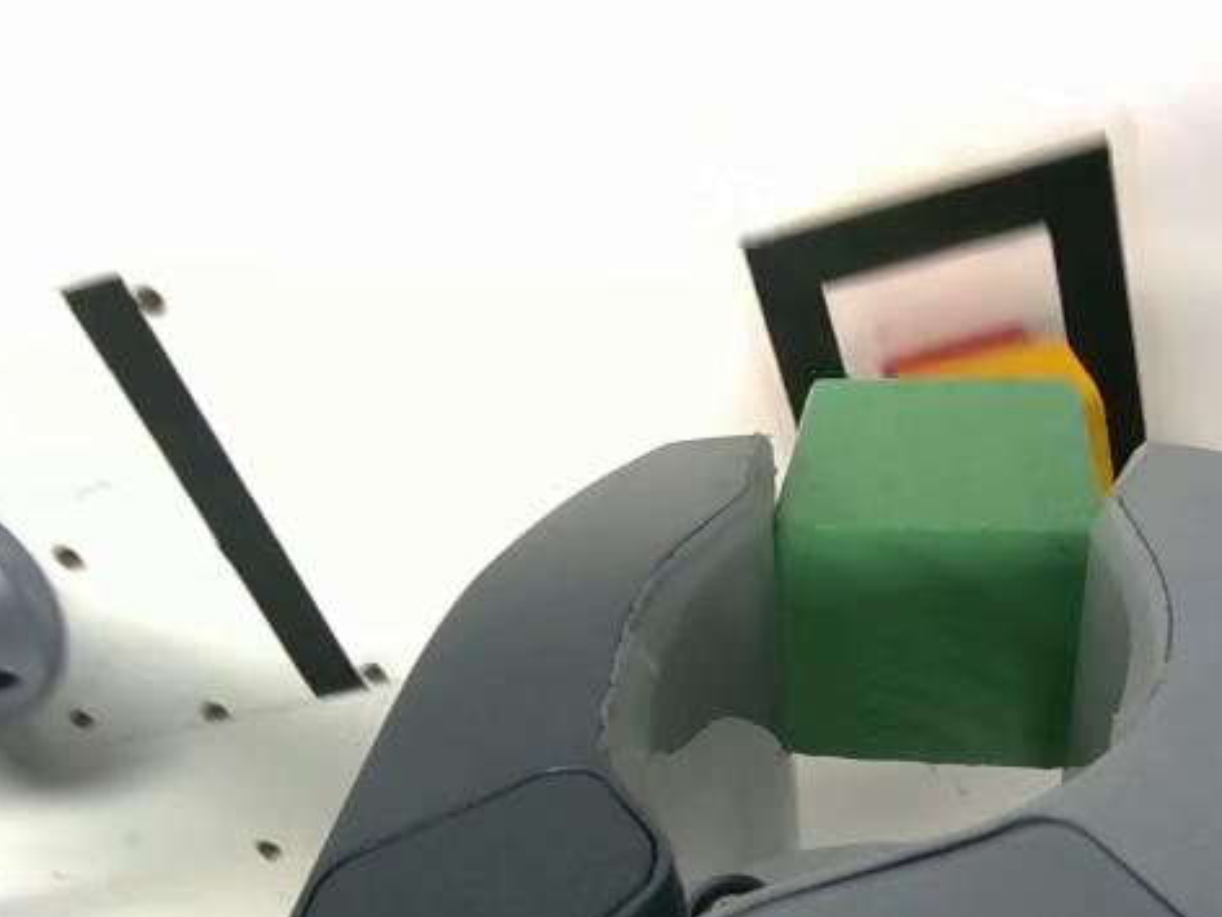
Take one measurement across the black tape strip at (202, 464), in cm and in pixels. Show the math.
Real size ≈ 14.8 cm
Edges: (89, 283), (345, 691)
Apparent size = √((345 - 89)² + (691 - 283)²) = 482 px
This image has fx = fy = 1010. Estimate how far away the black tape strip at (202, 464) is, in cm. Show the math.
Distance from the camera = focal length · real size / apparent size = 1010 · 14.8 / 482 = 31.0 cm
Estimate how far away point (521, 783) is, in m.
0.075
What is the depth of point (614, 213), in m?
0.268
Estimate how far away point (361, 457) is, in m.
0.306
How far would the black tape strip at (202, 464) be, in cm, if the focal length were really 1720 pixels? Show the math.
Distance from the camera = focal length · real size / apparent size = 1720 · 14.8 / 482 = 52.8 cm
